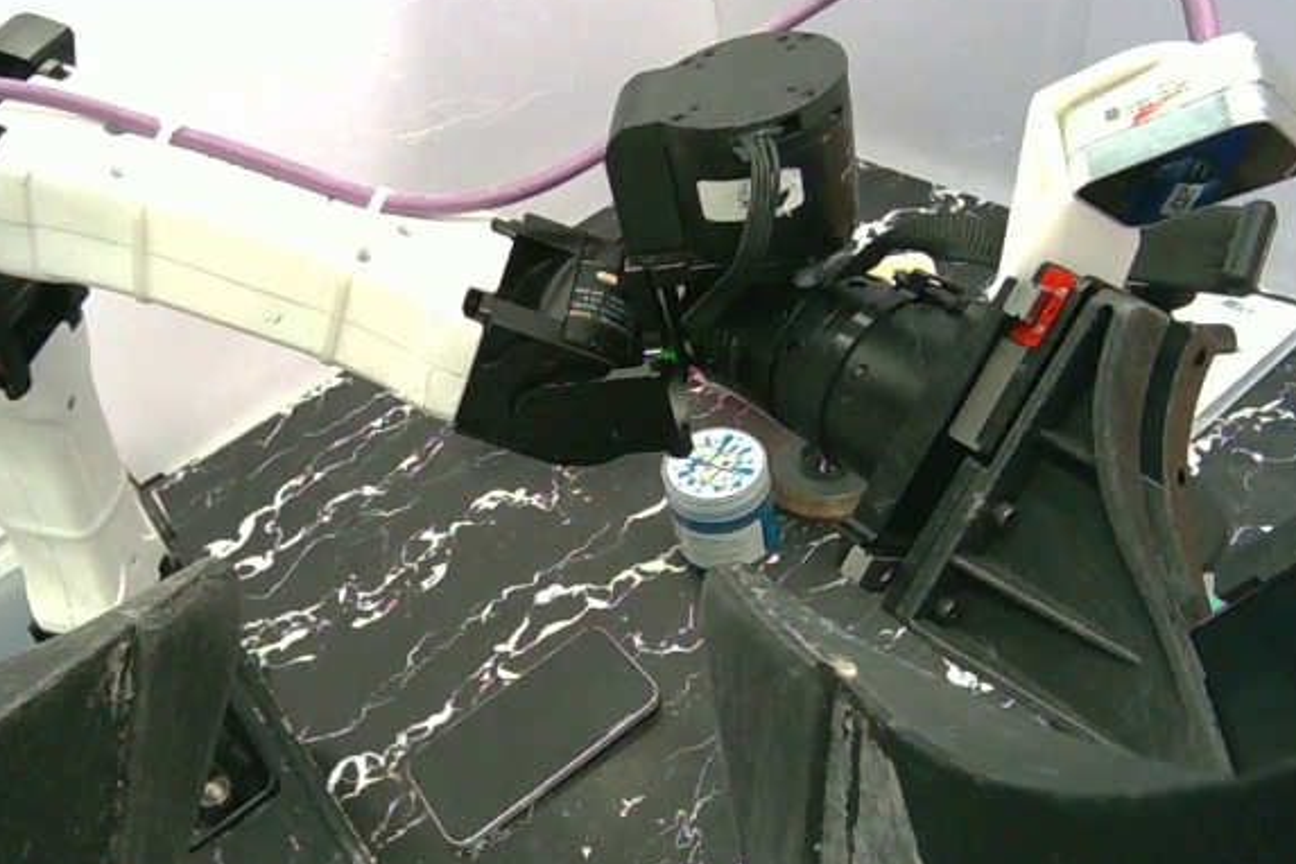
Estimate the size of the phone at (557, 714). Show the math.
Real span: about 15.0 cm
Endpoints: (427, 811), (633, 659)
Apparent span = sqrt((633 - 427)^2 + (811 - 659)^2) = 256 px
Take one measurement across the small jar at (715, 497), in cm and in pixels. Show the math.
Real span: about 6.0 cm
Endpoints: (668, 504), (769, 490)
Apparent span = sqrt((769 - 668)^2 + (504 - 490)^2) = 102 px
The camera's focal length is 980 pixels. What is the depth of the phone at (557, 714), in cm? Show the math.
Depth = focal length * real span / apparent span = 980 * 15.0 / 256 = 57.4 cm
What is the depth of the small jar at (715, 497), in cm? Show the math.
Depth = focal length * real span / apparent span = 980 * 6.0 / 102 = 57.6 cm
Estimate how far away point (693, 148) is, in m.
0.270
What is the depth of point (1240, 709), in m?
0.224
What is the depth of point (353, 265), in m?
0.325
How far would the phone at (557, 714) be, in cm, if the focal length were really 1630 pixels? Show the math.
Depth = focal length * real span / apparent span = 1630 * 15.0 / 256 = 95.5 cm
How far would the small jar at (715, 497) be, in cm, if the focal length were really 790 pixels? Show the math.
Depth = focal length * real span / apparent span = 790 * 6.0 / 102 = 46.5 cm
